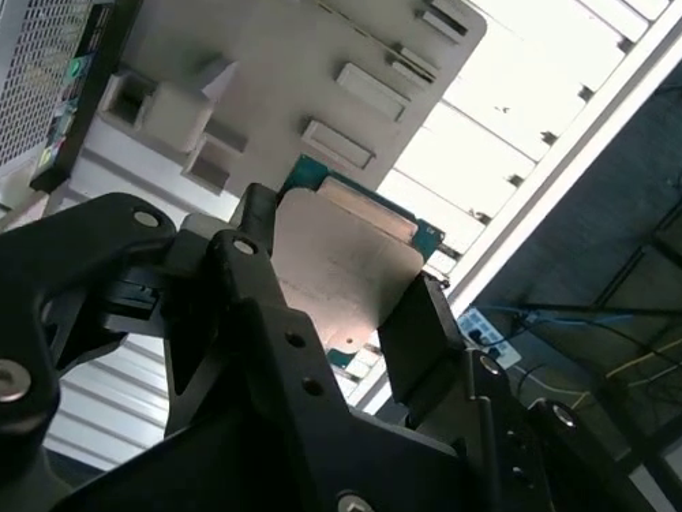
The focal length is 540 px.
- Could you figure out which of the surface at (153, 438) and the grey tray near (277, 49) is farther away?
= surface at (153, 438)
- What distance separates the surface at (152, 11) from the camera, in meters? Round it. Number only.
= 0.38
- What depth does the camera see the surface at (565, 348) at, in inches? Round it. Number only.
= 60
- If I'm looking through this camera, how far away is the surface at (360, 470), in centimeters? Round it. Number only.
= 7
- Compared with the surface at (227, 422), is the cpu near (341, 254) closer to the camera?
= nope
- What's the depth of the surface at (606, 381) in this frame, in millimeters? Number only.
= 1579
